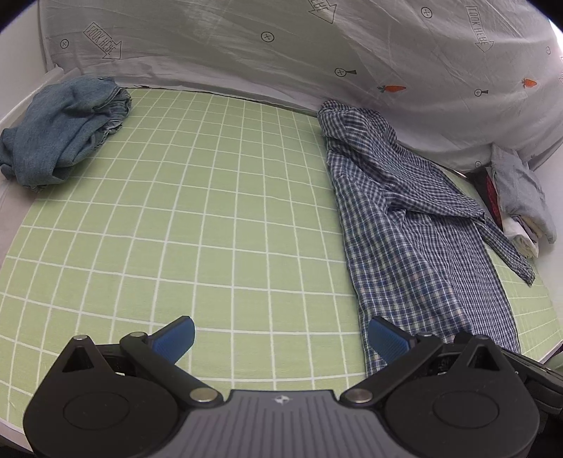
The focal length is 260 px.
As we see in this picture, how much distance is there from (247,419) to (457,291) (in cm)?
44.5

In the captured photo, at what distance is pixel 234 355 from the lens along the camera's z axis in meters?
0.22

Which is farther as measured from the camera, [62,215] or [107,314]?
[62,215]

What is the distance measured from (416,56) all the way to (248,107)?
41.9cm

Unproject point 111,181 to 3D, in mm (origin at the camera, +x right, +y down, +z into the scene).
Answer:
(-224, -97, 286)

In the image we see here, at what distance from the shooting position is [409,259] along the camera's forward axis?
0.30 metres

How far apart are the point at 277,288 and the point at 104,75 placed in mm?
656

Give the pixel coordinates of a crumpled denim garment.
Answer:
(60,133)

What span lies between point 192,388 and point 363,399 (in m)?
0.04

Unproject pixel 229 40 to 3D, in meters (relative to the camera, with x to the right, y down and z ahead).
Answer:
(-0.112, -0.467, 0.420)

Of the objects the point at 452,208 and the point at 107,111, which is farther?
the point at 452,208

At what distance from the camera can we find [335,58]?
458mm

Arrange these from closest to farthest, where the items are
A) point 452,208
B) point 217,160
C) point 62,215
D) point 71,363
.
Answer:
point 71,363, point 62,215, point 217,160, point 452,208

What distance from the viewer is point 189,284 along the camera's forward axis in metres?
0.25

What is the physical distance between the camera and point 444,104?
20.35 inches

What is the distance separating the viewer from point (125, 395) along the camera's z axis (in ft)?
0.17

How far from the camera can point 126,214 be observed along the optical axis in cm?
26.7

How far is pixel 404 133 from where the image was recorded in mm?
626
